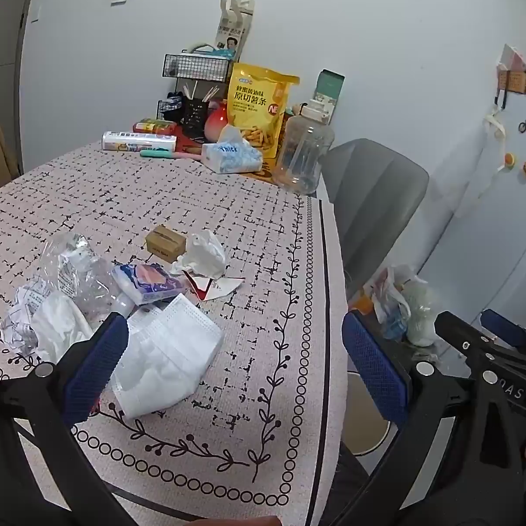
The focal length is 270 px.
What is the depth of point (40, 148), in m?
1.329
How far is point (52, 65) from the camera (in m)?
1.025
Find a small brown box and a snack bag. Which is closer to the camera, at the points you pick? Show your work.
Small brown box: pixel (167, 244), depth: about 33.7 cm
Snack bag: pixel (256, 102), depth: about 71.2 cm
Depths: 33.7 < 71.2
Answer: small brown box
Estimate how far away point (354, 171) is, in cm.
89.7
